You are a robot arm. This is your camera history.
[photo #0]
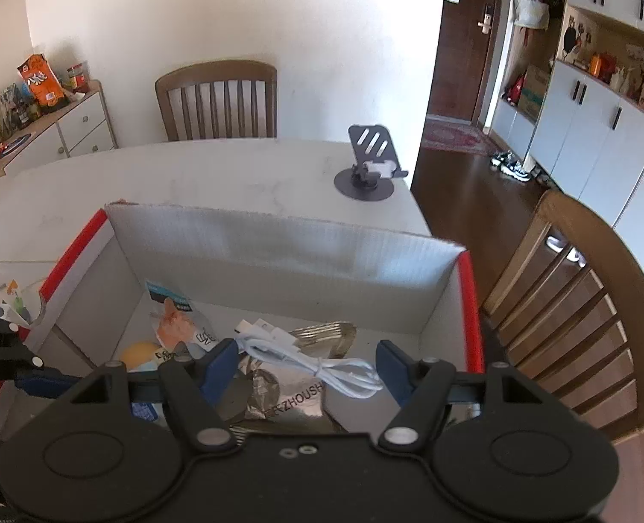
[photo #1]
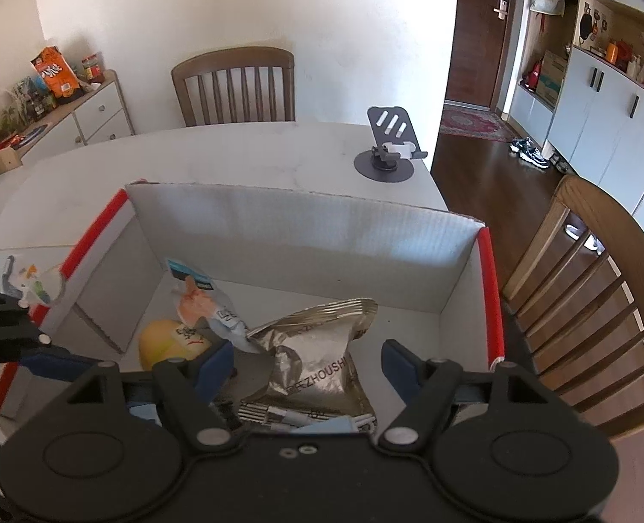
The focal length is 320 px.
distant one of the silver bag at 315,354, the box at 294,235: The box
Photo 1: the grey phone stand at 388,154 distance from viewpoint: 36.2 centimeters
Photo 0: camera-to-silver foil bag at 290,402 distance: 18.8 centimeters
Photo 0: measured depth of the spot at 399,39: 88.9 centimeters
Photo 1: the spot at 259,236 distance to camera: 23.9 centimeters
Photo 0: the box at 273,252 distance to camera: 22.4 centimeters
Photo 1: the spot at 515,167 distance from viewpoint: 186.4 centimeters
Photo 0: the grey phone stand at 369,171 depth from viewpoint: 36.9 centimeters
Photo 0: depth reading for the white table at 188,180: 42.9 centimeters
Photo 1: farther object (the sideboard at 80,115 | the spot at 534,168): The spot at 534,168
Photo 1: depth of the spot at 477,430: 5.3 centimeters
